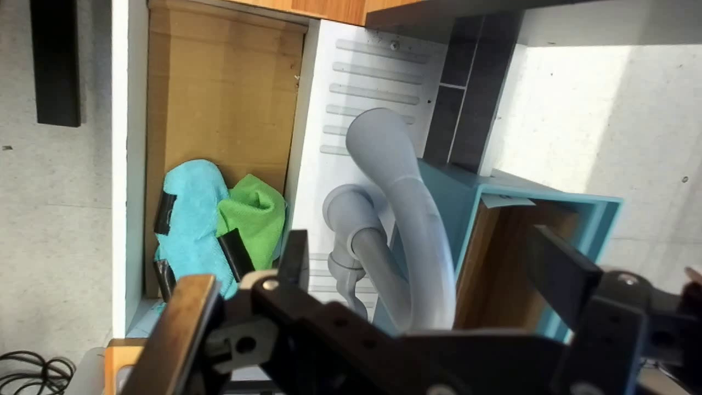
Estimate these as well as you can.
* **the blue planter at pixel (449, 190) camera depth:** 259 mm
* **the point at (450, 356) / the green cloth at pixel (253, 214) distance:** 310 mm
* **greater camera distance (the small side lever at pixel (345, 271), the point at (674, 271)):** The point at (674, 271)
